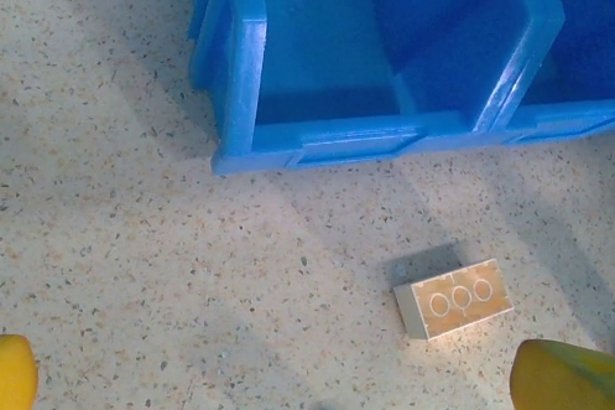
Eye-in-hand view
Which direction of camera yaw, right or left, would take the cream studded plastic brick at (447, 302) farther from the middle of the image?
left
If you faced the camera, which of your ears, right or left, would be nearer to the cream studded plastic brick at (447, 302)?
left
